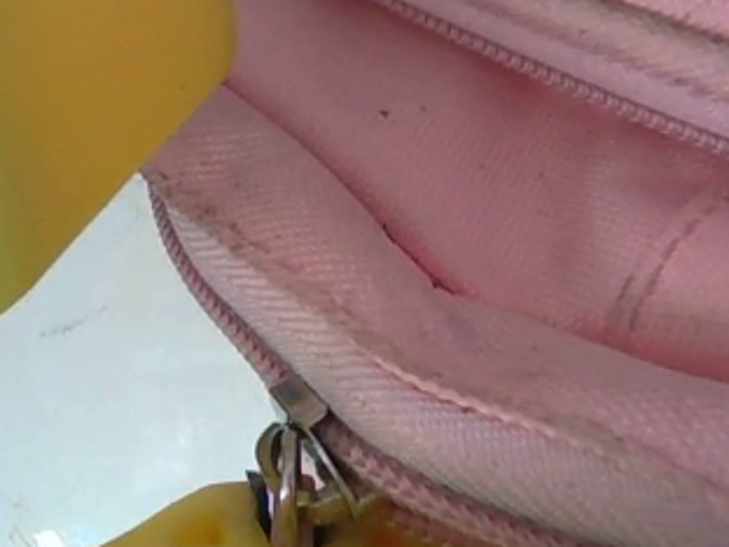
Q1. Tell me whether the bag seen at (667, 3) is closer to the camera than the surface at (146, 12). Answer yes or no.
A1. no

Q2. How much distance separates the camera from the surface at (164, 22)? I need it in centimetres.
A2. 6.8 centimetres

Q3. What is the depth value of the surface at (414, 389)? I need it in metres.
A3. 0.078 metres

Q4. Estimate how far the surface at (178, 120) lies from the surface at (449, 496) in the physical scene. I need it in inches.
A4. 1.5 inches

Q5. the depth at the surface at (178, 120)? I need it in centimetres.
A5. 7.1 centimetres

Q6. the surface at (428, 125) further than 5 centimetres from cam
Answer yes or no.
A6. yes

